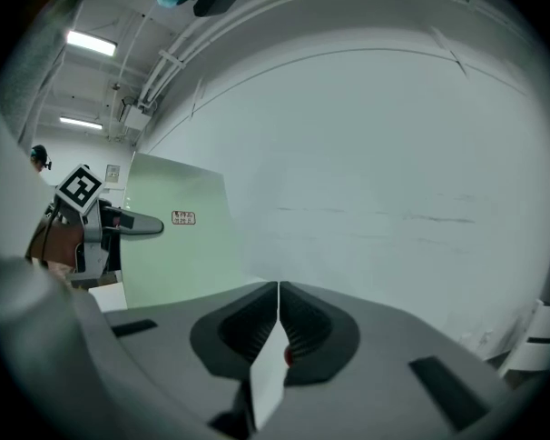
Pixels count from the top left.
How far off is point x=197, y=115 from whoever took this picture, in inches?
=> about 45.6in
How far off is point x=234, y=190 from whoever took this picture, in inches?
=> about 34.2in
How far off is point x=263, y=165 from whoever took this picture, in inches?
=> about 30.0in
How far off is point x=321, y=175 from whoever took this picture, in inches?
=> about 24.2in
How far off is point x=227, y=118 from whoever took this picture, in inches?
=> about 36.3in
